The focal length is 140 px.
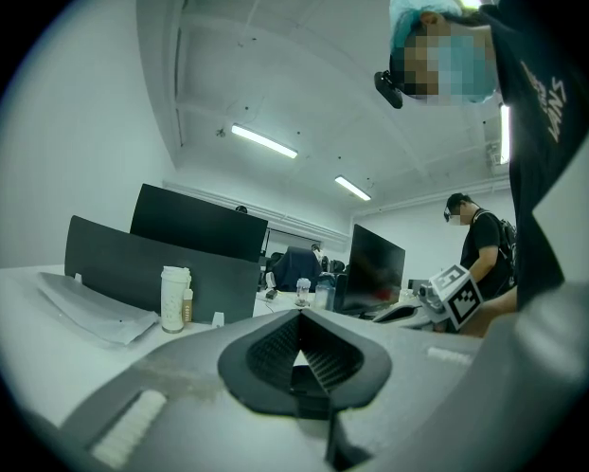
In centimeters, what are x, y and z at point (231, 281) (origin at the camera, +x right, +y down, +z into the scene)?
(-21.7, 15.9, 45.9)

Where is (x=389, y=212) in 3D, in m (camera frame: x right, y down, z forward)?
(2.593, -0.630, 3.455)

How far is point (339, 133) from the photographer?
220.3 cm

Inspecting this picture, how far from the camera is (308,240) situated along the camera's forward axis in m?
4.025

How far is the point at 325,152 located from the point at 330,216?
185.5 cm

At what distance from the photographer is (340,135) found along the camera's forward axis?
7.333ft

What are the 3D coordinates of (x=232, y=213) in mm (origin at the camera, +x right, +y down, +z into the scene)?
(-283, -101, 617)

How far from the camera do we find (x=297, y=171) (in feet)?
10.845

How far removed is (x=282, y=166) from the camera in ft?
10.729

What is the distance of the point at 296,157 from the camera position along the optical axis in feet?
9.650

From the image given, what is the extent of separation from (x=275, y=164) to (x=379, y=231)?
128.07 inches

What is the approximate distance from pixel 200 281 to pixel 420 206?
13.867ft

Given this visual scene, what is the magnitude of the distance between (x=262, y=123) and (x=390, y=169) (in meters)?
2.877

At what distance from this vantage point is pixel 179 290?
31.5cm

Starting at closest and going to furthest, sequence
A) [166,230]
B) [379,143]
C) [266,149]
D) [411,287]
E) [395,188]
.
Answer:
[166,230]
[411,287]
[379,143]
[266,149]
[395,188]

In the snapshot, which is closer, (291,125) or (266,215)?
(291,125)

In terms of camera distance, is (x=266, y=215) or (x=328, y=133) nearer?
(x=328, y=133)

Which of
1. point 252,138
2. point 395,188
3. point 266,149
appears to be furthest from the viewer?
point 395,188

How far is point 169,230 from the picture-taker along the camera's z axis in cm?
47.9

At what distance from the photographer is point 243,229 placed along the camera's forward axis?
25.55 inches

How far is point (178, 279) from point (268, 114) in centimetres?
281.9

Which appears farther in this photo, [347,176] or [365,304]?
[347,176]

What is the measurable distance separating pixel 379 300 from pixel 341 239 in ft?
12.091
